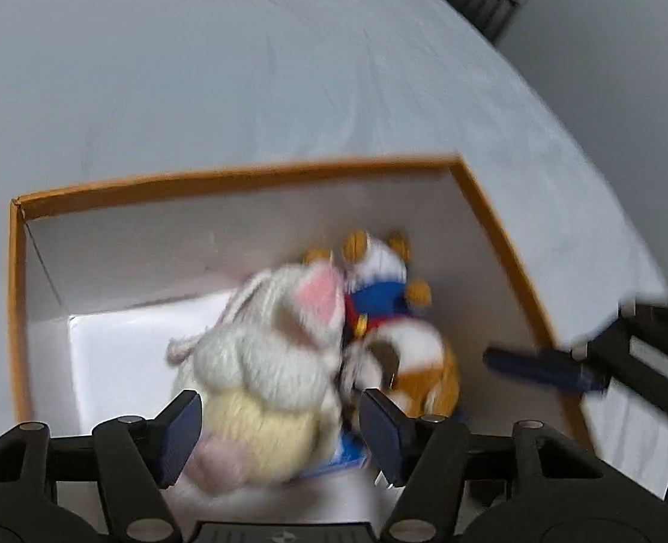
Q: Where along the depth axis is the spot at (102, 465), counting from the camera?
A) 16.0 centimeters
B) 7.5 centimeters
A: B
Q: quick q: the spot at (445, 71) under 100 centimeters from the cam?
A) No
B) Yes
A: B
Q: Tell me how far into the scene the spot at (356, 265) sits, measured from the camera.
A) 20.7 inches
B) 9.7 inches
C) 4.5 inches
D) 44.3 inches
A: B
